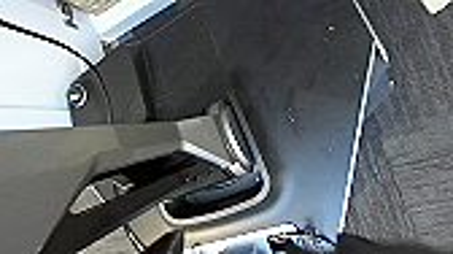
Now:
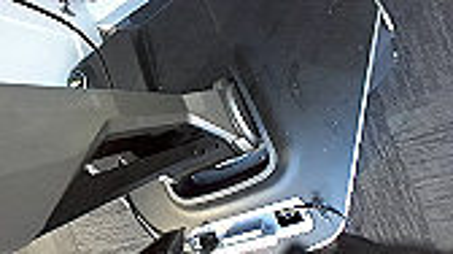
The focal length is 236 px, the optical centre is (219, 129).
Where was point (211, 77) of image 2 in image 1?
[208, 96]
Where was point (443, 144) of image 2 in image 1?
[438, 171]
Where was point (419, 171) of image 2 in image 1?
[414, 196]
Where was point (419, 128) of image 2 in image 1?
[415, 153]
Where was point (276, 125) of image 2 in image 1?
[270, 150]
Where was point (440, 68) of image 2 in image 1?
[437, 95]
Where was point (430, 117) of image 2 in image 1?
[426, 142]
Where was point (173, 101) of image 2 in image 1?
[168, 129]
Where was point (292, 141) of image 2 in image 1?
[286, 168]
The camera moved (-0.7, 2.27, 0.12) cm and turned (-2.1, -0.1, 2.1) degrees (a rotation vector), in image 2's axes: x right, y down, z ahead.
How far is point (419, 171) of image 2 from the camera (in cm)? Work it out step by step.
In image 1: (414, 196)
Lens distortion: small
Corrected for the turn = (414, 196) rotated by (2.1, 0.1, -2.1) degrees = (415, 180)
Disparity in y = 180 - 171 = 9 px, too small to triangulate
Estimated depth ≈ 58.1 cm
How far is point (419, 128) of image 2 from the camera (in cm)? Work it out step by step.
In image 1: (415, 153)
Lens distortion: small
Corrected for the turn = (415, 153) rotated by (2.1, 0.1, -2.1) degrees = (416, 137)
Disparity in y = 137 - 128 = 9 px, too small to triangulate
Estimated depth ≈ 57.3 cm
